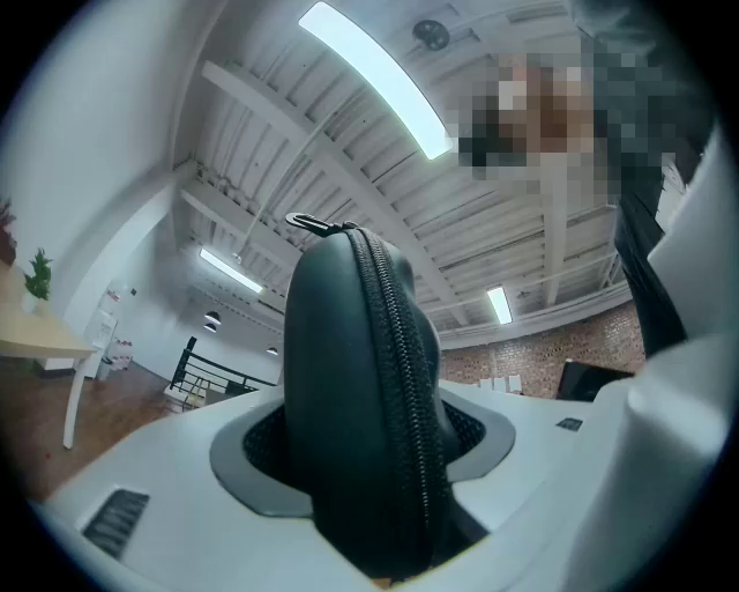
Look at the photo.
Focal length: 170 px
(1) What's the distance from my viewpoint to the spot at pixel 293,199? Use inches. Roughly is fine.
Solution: 77 in.
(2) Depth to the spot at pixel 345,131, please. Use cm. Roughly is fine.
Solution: 128 cm.
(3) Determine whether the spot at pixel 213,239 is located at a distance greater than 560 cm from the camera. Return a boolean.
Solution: False
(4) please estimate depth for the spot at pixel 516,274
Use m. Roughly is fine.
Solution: 2.32 m.
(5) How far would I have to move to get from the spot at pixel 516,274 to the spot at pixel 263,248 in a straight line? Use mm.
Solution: 3953 mm.
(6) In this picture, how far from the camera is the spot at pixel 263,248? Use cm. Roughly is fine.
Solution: 225 cm.
